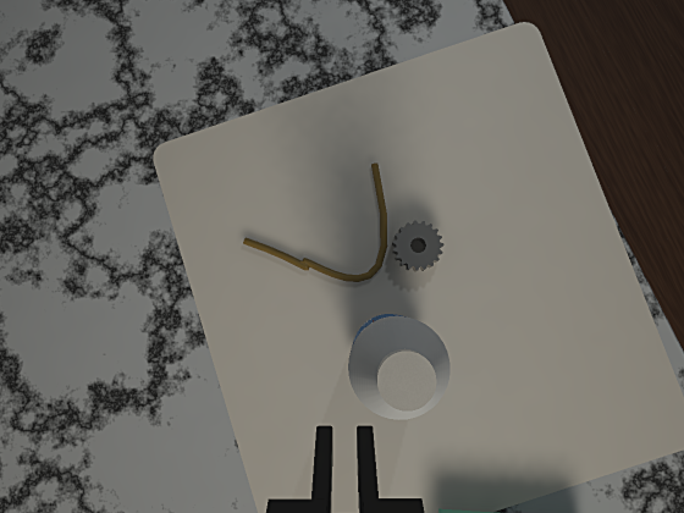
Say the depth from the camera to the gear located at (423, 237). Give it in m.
It's roughly 0.439 m from the lens.
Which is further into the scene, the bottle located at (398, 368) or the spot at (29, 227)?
The spot at (29, 227) is more distant.
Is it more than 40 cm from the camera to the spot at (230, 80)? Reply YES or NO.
YES
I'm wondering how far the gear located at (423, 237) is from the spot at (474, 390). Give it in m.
Around 0.139 m, point to point.
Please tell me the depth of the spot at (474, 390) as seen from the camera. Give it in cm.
44.3 cm or so.
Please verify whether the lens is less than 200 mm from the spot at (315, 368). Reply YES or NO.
NO
